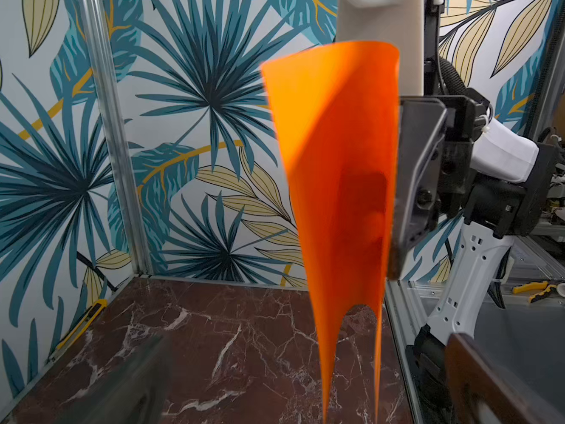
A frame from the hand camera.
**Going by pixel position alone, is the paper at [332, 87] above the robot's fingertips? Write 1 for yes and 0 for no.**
1

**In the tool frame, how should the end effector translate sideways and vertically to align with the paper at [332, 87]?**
7 millimeters to the right; 74 millimeters up

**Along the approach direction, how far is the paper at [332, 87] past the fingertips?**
roughly 21 millimeters

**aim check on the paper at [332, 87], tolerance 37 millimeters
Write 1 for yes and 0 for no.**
0

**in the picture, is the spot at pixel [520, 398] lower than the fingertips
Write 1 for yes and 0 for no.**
1

